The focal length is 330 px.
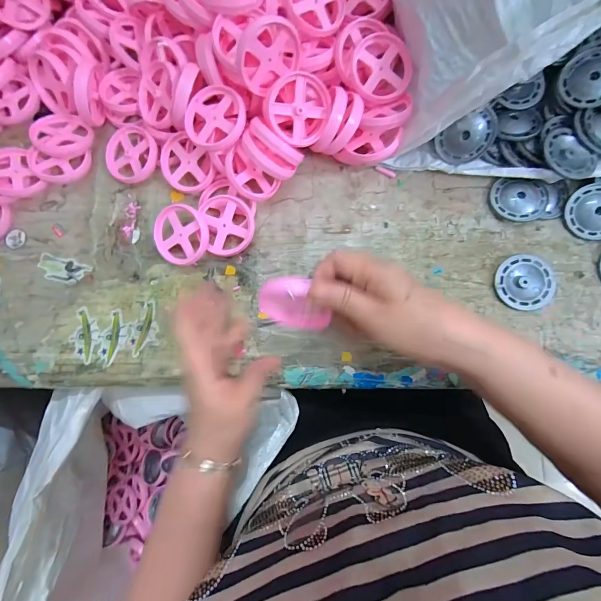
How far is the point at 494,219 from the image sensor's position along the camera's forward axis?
359mm

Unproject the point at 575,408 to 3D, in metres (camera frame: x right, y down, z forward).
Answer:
(0.185, 0.073, 0.219)

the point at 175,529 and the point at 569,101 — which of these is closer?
the point at 175,529

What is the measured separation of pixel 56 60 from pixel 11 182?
14.9cm

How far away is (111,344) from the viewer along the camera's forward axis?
36.5 centimetres

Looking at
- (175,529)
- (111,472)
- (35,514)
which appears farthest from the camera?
(111,472)

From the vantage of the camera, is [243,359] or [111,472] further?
[111,472]

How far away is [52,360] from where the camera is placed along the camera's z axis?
0.366 metres

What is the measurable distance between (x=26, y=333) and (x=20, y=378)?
5.0cm

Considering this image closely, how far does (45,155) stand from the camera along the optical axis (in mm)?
391

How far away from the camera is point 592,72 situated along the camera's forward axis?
0.334 metres

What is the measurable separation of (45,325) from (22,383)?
67 millimetres

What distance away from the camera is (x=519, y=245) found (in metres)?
0.354

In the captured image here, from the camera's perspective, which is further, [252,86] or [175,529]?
[252,86]

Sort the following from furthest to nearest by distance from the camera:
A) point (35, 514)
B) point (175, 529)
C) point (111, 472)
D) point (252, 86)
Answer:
point (111, 472) > point (35, 514) > point (252, 86) > point (175, 529)

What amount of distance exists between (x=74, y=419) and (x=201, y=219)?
0.878ft

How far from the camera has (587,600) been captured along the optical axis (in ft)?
0.491

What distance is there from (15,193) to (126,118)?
0.512 feet

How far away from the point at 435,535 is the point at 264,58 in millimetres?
405

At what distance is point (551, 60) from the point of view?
247mm

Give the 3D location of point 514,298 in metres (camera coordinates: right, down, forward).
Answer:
(0.224, -0.002, 0.342)

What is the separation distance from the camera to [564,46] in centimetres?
24.2

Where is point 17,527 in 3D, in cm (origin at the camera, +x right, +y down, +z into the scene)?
(-31.6, 25.3, 36.4)
